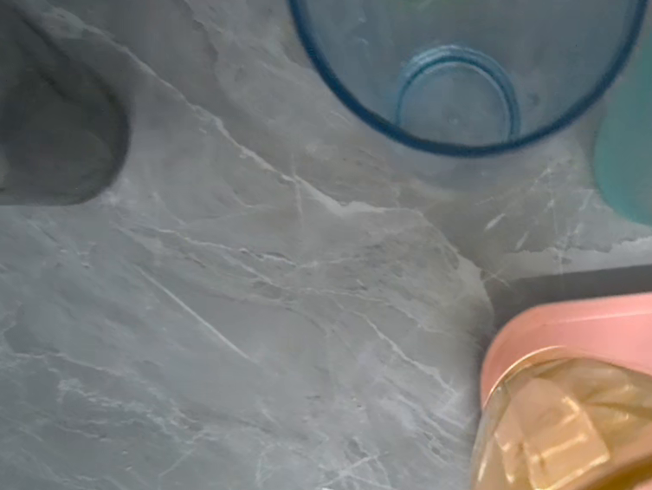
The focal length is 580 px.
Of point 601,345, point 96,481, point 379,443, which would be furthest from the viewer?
point 96,481

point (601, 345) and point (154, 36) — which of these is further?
point (154, 36)

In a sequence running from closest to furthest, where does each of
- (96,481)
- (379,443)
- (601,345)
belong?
(601,345), (379,443), (96,481)

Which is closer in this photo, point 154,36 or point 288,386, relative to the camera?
point 288,386

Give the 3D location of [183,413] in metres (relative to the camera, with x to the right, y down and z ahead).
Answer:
(-0.062, 0.074, 0.288)

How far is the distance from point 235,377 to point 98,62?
14.9 cm

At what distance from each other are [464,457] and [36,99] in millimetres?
212

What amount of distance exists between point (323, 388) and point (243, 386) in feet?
0.120

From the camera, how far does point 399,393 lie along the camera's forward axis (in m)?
0.267

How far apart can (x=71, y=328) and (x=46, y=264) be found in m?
0.029

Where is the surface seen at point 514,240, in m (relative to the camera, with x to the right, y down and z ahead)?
(0.088, -0.002, 0.260)

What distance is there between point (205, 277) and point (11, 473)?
0.401 feet

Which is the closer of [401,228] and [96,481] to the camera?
[401,228]

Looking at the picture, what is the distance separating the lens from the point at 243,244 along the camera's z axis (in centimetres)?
28.6

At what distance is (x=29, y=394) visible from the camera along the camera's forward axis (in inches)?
11.91

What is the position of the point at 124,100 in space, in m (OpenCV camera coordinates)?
(-0.087, -0.060, 0.302)

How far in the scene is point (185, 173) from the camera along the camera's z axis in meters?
0.294

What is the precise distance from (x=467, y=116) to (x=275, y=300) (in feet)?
0.390

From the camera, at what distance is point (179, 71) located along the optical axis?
29.7 centimetres

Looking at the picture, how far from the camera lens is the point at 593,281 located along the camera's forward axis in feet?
0.823

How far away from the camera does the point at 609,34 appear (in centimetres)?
12.6

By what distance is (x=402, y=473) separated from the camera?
26.5 cm

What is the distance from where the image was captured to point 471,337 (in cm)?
26.2
